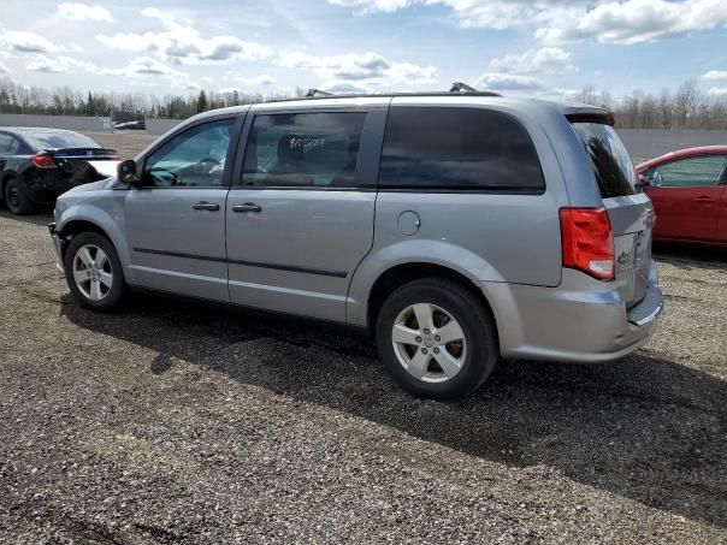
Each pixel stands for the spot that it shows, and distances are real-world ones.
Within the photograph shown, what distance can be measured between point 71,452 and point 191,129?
2664 mm

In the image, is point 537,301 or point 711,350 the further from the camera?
point 711,350

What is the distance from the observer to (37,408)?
12.1ft

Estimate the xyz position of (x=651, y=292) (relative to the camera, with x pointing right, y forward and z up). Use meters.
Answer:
(1.87, 4.08, -0.13)

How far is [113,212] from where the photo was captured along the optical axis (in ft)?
17.1

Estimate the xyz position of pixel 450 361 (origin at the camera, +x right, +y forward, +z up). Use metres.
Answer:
(0.52, 3.75, -0.53)

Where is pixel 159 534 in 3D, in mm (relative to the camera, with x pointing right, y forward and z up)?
(-844, 2611, -1086)

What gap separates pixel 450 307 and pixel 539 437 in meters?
0.87

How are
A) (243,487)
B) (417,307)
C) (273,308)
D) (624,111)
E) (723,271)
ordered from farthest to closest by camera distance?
(624,111) > (723,271) > (273,308) > (417,307) > (243,487)

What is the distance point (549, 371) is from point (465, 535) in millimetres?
2007

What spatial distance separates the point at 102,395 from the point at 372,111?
8.07ft

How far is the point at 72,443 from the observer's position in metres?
3.31

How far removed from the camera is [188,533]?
2623 millimetres

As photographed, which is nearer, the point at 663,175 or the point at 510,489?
the point at 510,489

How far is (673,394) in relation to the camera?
4060 millimetres

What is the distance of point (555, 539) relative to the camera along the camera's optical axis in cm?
262

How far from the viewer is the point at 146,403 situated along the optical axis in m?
3.81

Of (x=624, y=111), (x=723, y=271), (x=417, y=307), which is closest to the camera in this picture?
(x=417, y=307)

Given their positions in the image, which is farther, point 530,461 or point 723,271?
point 723,271

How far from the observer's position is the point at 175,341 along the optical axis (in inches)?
193

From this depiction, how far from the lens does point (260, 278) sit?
176 inches

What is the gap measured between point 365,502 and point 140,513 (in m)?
0.99

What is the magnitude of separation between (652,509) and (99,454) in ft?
8.78
